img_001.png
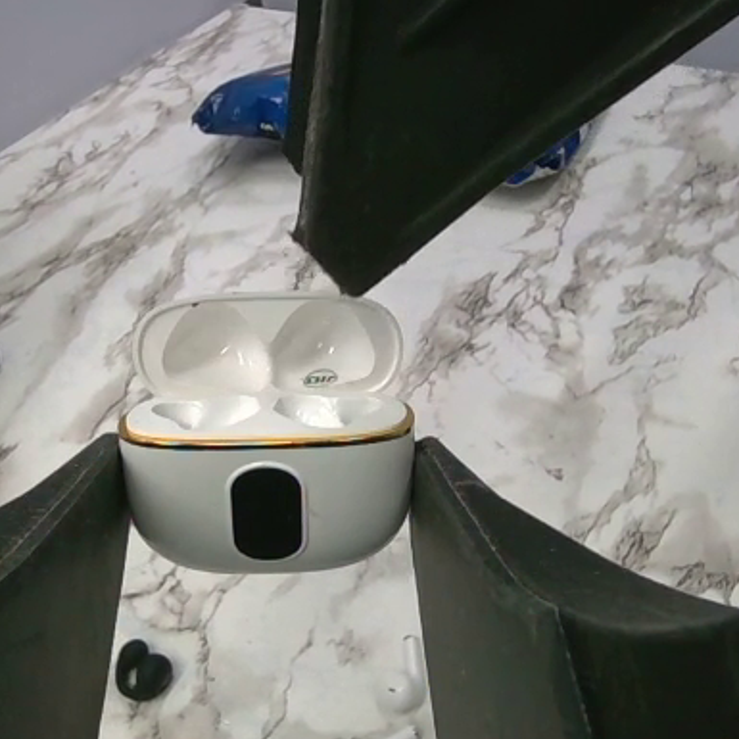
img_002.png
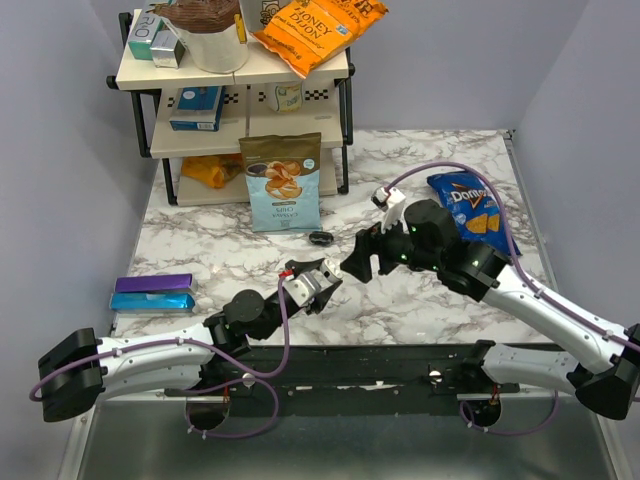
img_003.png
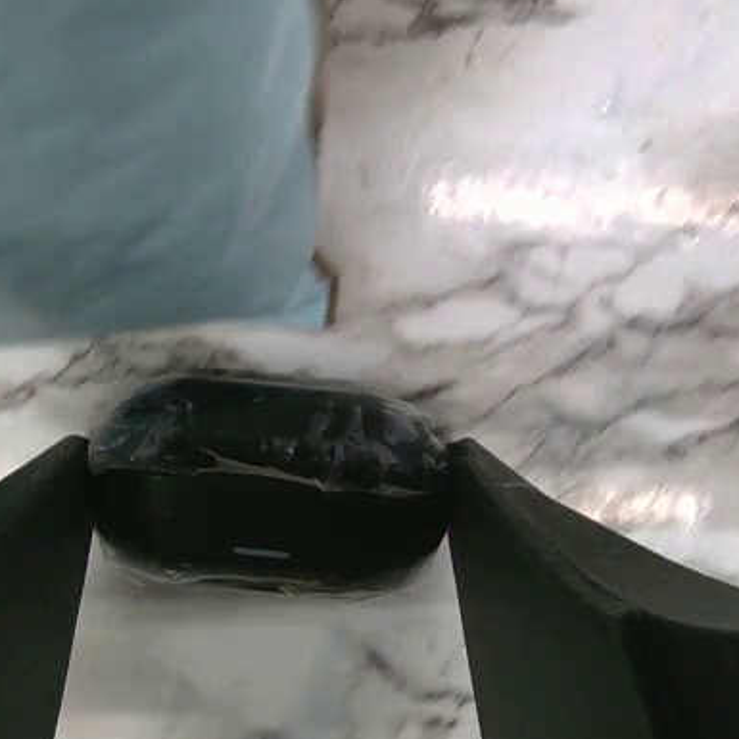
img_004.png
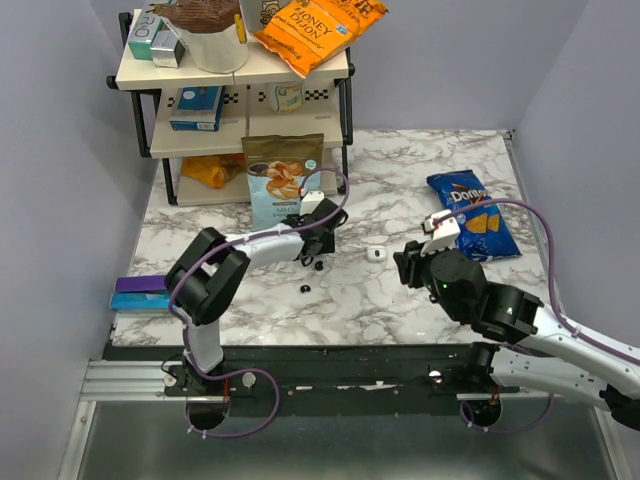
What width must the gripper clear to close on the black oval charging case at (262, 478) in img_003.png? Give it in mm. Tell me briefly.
Just about 37 mm.
